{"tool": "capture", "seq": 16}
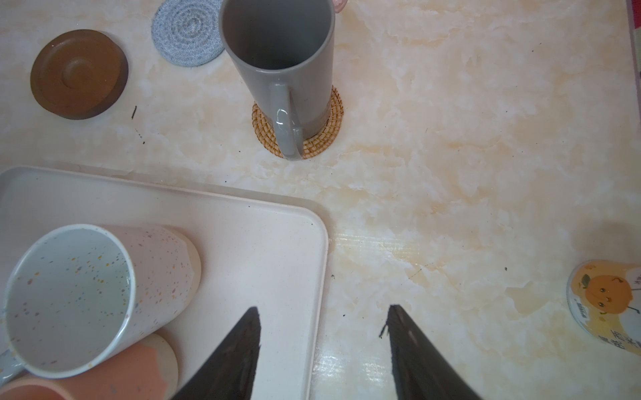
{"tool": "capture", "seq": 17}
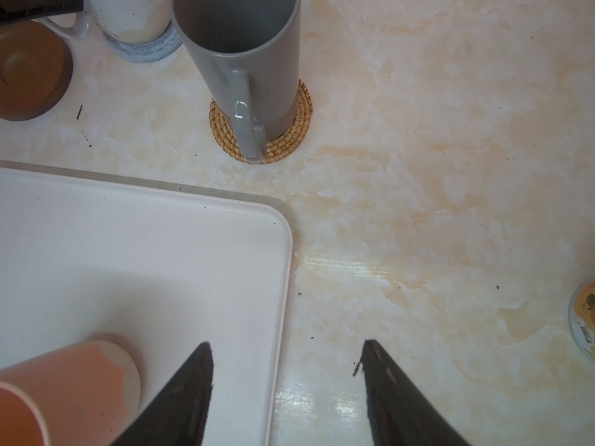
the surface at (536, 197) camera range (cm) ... 25
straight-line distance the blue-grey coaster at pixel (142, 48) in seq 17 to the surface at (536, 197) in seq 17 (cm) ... 43
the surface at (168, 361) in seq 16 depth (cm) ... 21
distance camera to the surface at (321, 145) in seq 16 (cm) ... 26
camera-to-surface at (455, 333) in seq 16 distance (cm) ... 23
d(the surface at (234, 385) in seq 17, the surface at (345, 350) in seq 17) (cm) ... 10
